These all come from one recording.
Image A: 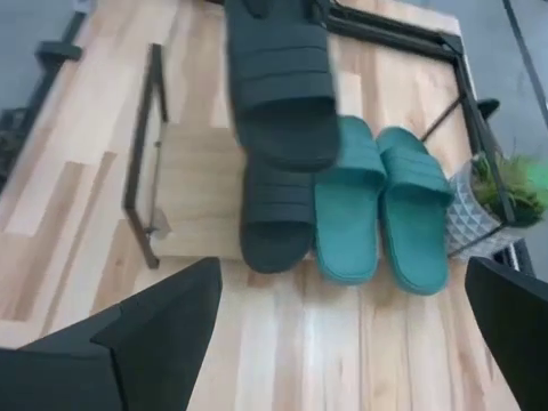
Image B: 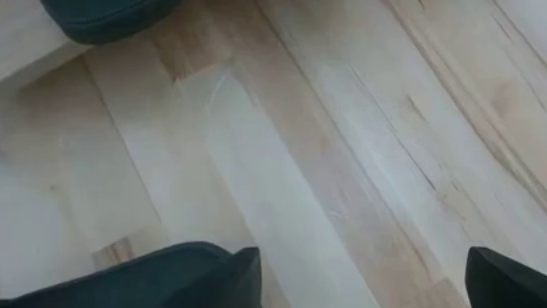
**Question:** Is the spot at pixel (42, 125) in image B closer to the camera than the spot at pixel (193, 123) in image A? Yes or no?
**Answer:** yes

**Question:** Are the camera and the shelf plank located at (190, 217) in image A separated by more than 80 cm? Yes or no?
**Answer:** no

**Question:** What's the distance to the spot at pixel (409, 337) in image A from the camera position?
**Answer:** 50.3 cm

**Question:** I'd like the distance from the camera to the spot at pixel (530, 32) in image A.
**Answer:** 265.4 cm

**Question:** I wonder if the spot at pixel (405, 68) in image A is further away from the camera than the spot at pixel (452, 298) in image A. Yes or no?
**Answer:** yes

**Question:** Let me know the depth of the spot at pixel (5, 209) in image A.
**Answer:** 49.0 cm

